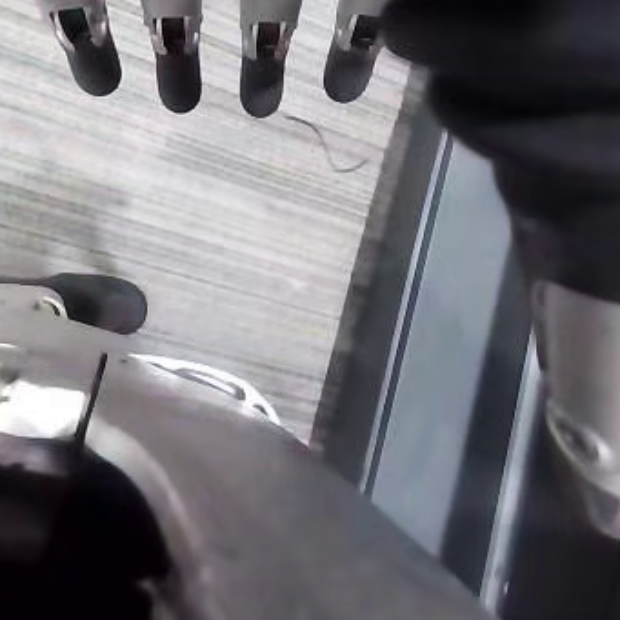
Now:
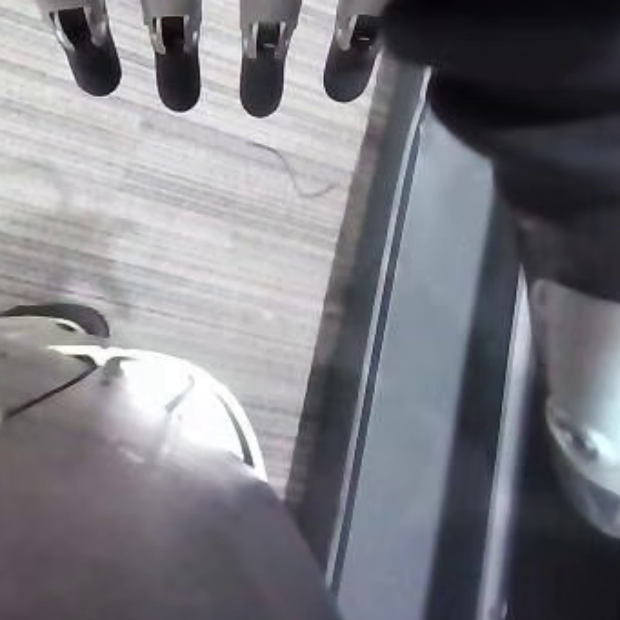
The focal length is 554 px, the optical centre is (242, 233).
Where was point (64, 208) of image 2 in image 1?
[106, 173]
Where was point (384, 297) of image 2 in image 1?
[418, 270]
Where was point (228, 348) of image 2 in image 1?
[258, 314]
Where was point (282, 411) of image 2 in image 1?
[307, 377]
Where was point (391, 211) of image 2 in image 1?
[427, 189]
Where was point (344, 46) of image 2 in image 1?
on the gripper
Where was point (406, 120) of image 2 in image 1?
hidden
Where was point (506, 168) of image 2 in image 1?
on the gripper
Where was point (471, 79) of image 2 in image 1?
on the gripper
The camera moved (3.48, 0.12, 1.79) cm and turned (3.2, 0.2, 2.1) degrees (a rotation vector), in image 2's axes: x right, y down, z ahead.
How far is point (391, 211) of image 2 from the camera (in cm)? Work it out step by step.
In image 1: (427, 189)
Lens distortion: small
Corrected for the turn = (427, 189) rotated by (-3.2, -0.2, -2.1) degrees = (423, 213)
Parallax in x = 423 - 391 = 32 px
Pixels from centre = 423 - 242 = 181 px
Depth = (focal length · move right - pixels from centre · move ahead) / parallax = (554 · 3.48 - 181 · 1.79) / 32 = (1927.92 - 323.99) / 32 = 1603.93 / 32 = 50.1 cm
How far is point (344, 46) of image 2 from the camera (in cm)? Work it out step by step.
In image 1: it moves with the camera, so can't triangulate
Estimated depth ≈ 15.3 cm
